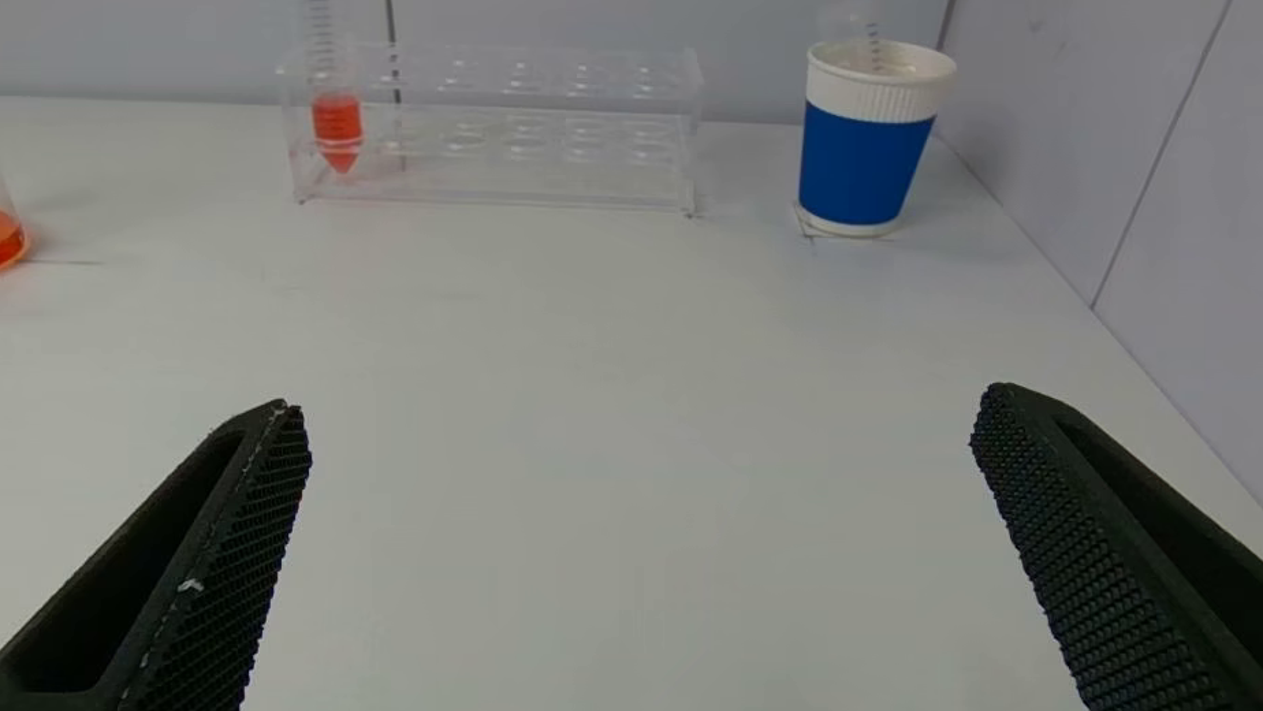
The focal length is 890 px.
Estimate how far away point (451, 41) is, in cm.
64.8
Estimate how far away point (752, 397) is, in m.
0.378
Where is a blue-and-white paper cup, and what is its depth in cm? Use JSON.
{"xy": [878, 81], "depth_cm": 44.4}
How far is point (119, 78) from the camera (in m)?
0.667
